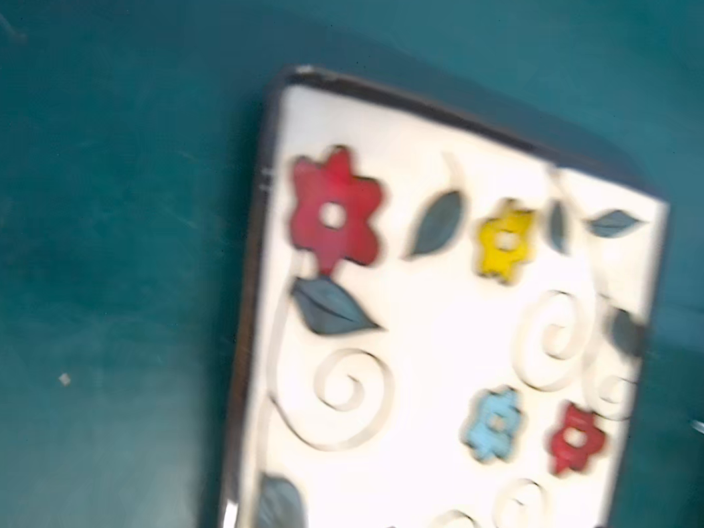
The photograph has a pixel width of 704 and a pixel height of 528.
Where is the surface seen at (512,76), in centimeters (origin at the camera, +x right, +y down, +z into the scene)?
(6.9, -7.3, 18.9)

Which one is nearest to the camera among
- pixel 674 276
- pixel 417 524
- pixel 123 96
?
pixel 123 96

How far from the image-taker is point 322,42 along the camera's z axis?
0.510ft

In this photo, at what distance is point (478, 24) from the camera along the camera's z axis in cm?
18.0

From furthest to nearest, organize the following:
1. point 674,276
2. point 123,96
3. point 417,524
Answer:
1. point 674,276
2. point 417,524
3. point 123,96

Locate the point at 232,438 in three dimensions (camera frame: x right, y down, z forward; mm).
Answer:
(-41, 57, 155)

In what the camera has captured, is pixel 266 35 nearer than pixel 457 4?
Yes

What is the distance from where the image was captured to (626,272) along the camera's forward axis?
23.4 cm

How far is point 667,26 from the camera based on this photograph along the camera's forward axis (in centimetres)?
22.5

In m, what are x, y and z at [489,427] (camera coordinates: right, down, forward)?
(0.066, 0.073, 0.203)

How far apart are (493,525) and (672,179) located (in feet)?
0.666

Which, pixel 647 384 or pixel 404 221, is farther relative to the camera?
pixel 647 384

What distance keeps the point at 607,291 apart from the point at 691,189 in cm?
8.8

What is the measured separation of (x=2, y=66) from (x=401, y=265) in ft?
0.424

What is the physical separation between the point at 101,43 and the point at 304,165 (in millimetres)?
63

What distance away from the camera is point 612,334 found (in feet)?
0.768

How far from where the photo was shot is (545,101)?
199mm

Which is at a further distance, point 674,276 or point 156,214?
point 674,276

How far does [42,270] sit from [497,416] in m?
0.185

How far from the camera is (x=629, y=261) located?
23.4 centimetres

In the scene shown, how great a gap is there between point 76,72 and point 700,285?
1.099 ft

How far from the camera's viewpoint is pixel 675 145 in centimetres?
24.1

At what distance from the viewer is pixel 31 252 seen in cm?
12.9
